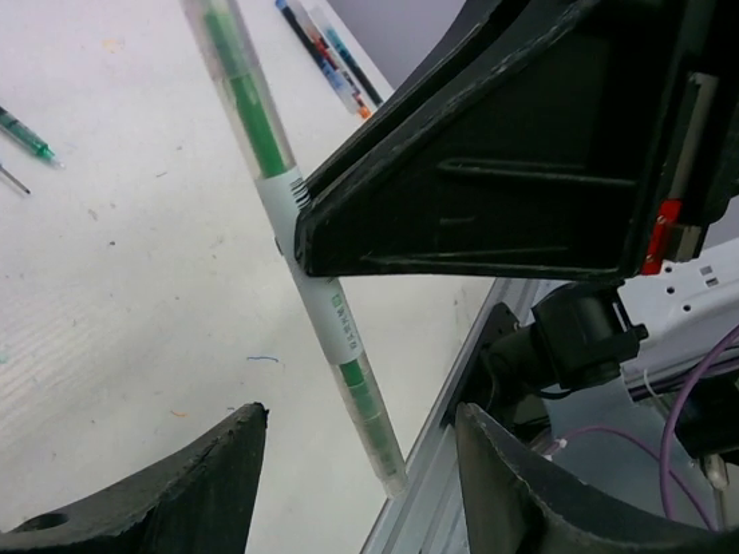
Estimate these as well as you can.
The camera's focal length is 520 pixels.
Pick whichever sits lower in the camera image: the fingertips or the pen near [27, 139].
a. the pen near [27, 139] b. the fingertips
b

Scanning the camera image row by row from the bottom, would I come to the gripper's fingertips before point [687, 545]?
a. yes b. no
b

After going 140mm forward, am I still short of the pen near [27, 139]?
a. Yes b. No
a

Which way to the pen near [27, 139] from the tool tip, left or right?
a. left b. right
a

